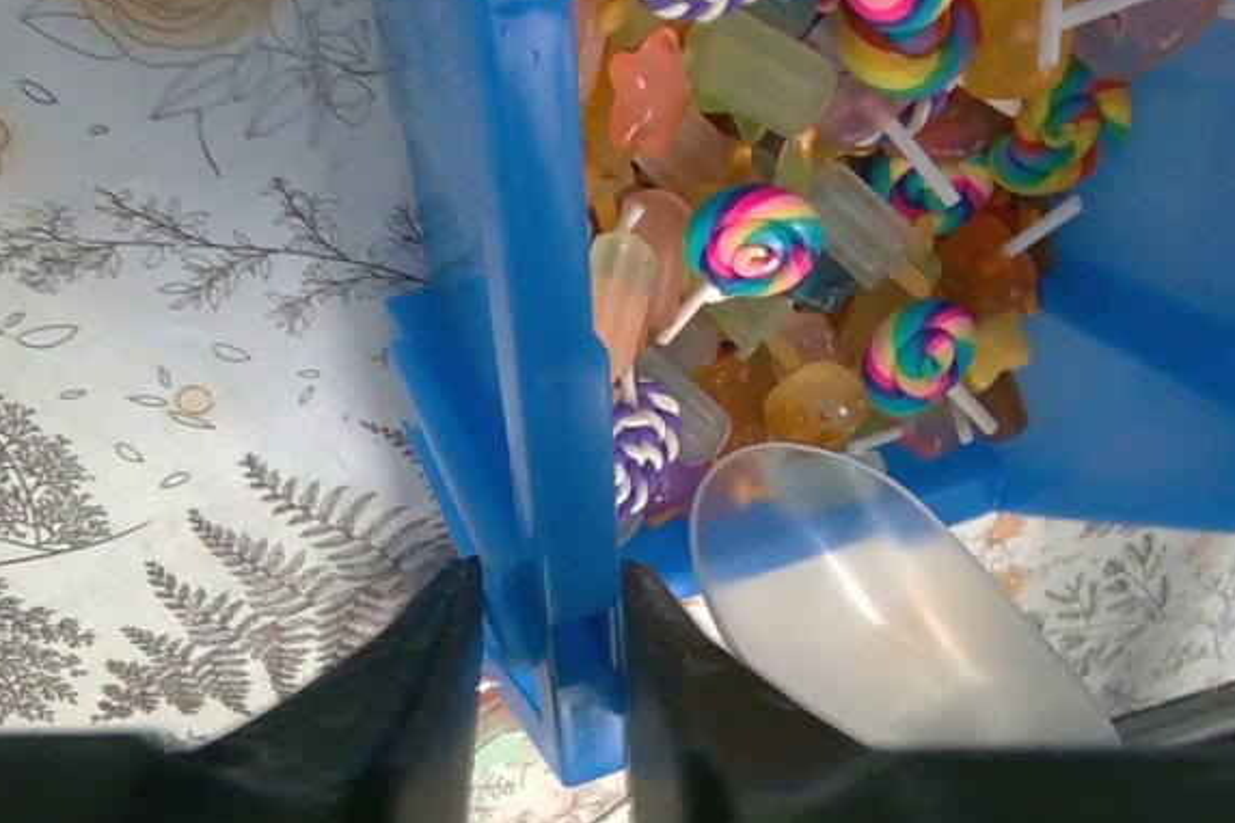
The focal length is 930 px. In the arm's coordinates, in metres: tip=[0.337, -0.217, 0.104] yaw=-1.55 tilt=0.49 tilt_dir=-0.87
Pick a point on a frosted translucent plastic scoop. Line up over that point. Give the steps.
Frosted translucent plastic scoop: at (856, 603)
Where the gripper would land: (552, 578)
Offset right in the image ≈ 0.074 m
Offset up in the image ≈ -0.039 m
Image right, in the arm's axes = (cos(yaw), sin(yaw)) = (cos(-1.55), sin(-1.55)) = (0.021, -1.000)
Image up, in the arm's axes = (-sin(yaw), cos(yaw)) = (1.000, 0.021)
Move = offset right · image right + offset up · image up = 0.074 · (0.021, -1.000) + (-0.039) · (1.000, 0.021) = (-0.037, -0.075) m
Goal = tip + move = (0.337, -0.217) + (-0.037, -0.075) = (0.300, -0.292) m
Distance to move = √((-0.037)² + (-0.075)²) = 0.084 m
Lined up before the move (within 0.02 m)? 0.084 ≥ 0.02, so no
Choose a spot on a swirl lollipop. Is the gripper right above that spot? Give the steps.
Swirl lollipop: at (754, 225)
Where the gripper would land: (552, 578)
Offset right in the image ≈ 0.058 m
Offset up in the image ≈ 0.038 m
Image right, in the arm's axes = (cos(yaw), sin(yaw)) = (cos(-1.55), sin(-1.55)) = (0.021, -1.000)
Image up, in the arm's axes = (-sin(yaw), cos(yaw)) = (1.000, 0.021)
Move = offset right · image right + offset up · image up = 0.058 · (0.021, -1.000) + 0.038 · (1.000, 0.021) = (0.039, -0.057) m
Goal = tip + move = (0.337, -0.217) + (0.039, -0.057) = (0.376, -0.274) m
Distance to move = √(0.039² + (-0.057)²) = 0.069 m
Lined up (within 0.02 m)? 0.069 ≥ 0.02, so no
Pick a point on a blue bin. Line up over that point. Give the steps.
Blue bin: at (1231, 251)
Where the gripper would land: (552, 578)
Offset right in the image ≈ 0.140 m
Offset up in the image ≈ 0.035 m
Image right, in the arm's axes = (cos(yaw), sin(yaw)) = (cos(-1.55), sin(-1.55)) = (0.021, -1.000)
Image up, in the arm's axes = (-sin(yaw), cos(yaw)) = (1.000, 0.021)
Move = offset right · image right + offset up · image up = 0.140 · (0.021, -1.000) + 0.035 · (1.000, 0.021) = (0.038, -0.139) m
Goal = tip + move = (0.337, -0.217) + (0.038, -0.139) = (0.375, -0.356) m
Distance to move = √(0.038² + (-0.139)²) = 0.144 m
Lined up before the move (within 0.02 m)? 0.144 ≥ 0.02, so no
